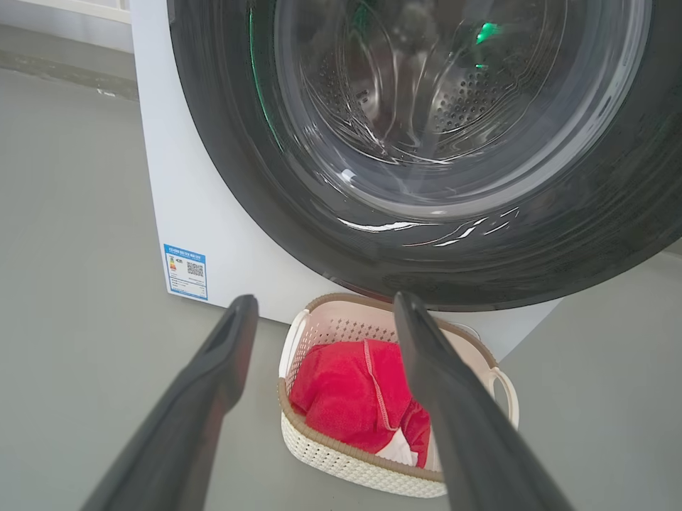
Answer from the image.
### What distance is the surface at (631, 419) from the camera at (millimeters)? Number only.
658

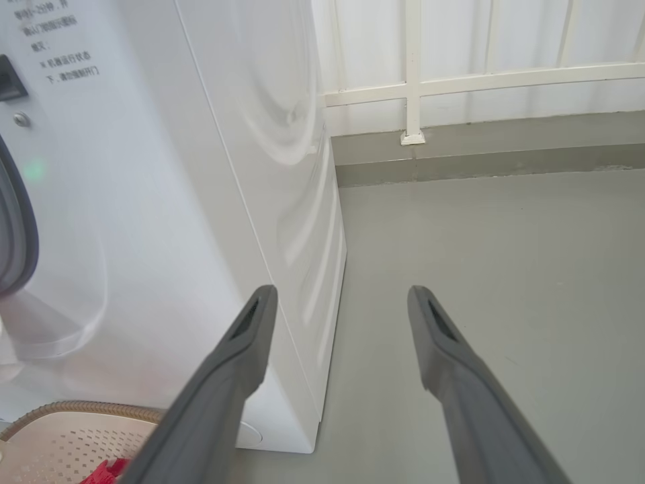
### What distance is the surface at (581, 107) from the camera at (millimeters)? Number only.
973

